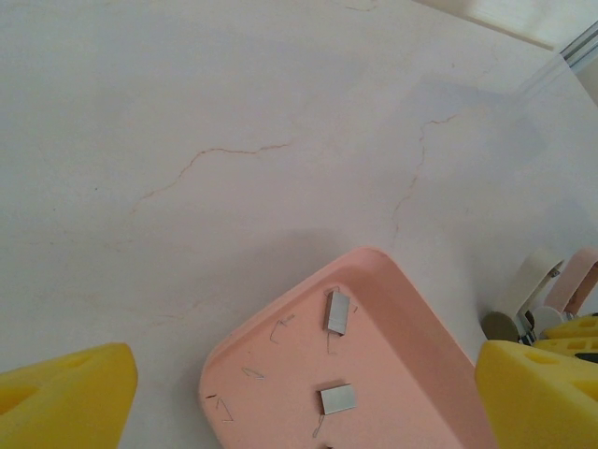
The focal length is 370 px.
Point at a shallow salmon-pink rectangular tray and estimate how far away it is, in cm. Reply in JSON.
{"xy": [409, 374], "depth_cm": 23.3}
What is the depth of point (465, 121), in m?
0.42
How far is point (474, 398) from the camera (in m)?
0.21
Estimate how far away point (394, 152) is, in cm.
33.7
